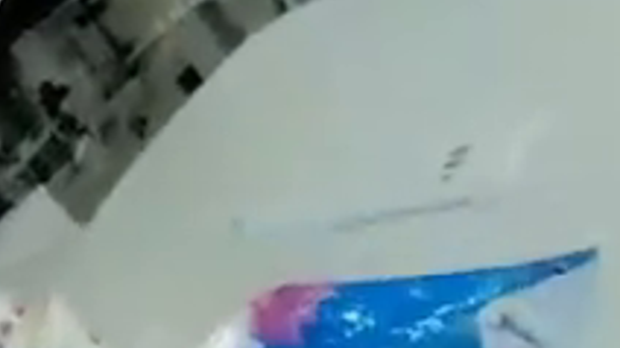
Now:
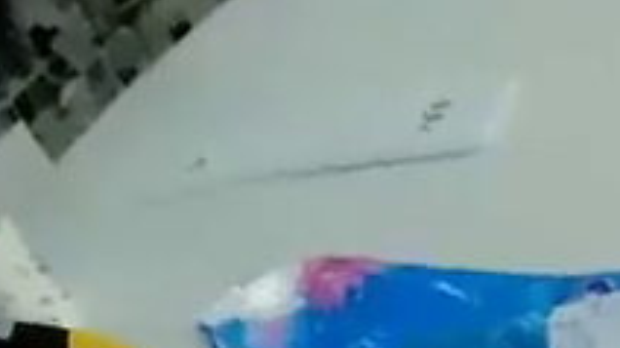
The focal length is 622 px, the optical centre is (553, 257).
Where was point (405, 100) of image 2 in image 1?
[422, 147]
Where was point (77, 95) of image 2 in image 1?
[90, 149]
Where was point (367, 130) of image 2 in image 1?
[389, 179]
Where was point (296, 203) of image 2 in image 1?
[331, 256]
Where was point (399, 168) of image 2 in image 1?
[424, 216]
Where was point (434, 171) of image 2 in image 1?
[458, 216]
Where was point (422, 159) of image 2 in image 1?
[445, 205]
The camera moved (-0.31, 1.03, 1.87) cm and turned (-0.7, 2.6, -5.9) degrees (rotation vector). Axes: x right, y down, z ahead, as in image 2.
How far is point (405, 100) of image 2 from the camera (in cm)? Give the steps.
Match in image 1: (422, 147)
Lens distortion: too large to triangulate
Depth by eye ~ 32.9 cm
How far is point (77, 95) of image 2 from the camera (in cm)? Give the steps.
Match in image 1: (90, 149)
Lens distortion: too large to triangulate
Depth by eye ~ 370.0 cm
